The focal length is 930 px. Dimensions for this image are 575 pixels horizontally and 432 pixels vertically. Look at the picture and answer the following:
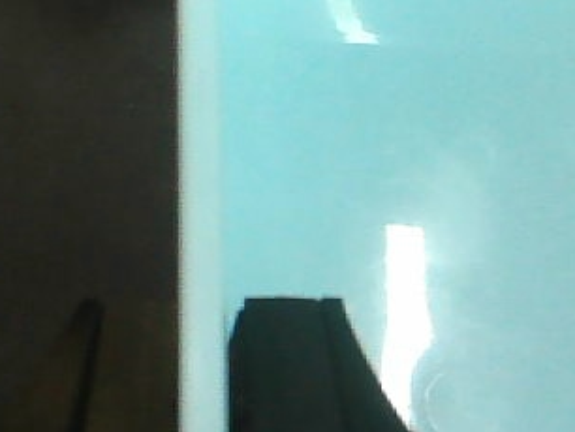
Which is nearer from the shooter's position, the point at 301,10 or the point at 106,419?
the point at 106,419

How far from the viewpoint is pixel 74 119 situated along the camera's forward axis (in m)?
0.594

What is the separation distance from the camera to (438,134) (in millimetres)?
204

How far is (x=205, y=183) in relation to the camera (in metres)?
0.099

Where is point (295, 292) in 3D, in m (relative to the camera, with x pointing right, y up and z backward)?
(0.001, -0.015, -0.188)

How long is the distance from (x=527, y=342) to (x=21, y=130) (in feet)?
1.498

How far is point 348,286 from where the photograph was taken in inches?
7.50

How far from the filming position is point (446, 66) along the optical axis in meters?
0.209

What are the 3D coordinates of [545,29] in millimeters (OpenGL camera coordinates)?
(58, 42, -214)

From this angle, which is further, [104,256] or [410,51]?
[104,256]

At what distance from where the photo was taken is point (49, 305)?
52.3cm

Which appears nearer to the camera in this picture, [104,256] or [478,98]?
[478,98]

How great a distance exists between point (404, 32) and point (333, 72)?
0.064 ft

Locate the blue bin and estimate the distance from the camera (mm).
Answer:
(517,151), 206 mm

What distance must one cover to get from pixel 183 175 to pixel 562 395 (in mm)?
116

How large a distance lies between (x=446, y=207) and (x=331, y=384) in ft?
0.367

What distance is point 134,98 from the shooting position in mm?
610

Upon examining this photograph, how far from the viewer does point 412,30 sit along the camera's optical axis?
0.692ft
